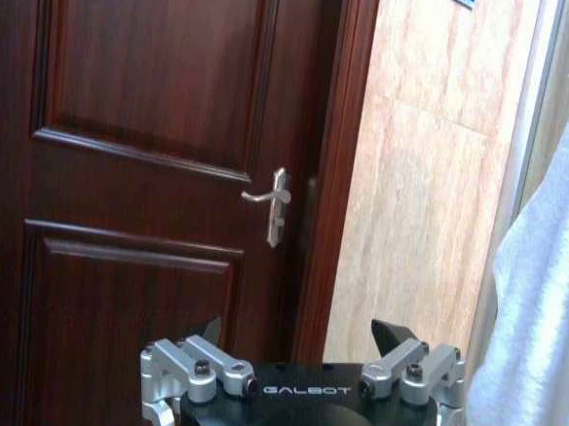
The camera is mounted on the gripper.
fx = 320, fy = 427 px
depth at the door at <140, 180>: 655mm.
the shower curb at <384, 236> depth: Not found.
